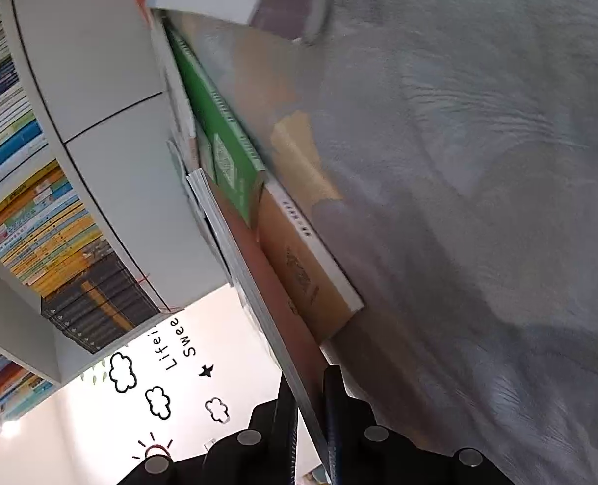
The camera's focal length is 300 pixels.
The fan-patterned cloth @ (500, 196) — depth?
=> About 0.064 metres.
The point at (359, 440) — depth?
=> About 0.071 metres.
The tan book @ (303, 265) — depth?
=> About 0.160 metres.
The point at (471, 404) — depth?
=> About 0.101 metres.
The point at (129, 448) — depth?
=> About 1.320 metres.
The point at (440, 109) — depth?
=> About 0.067 metres.
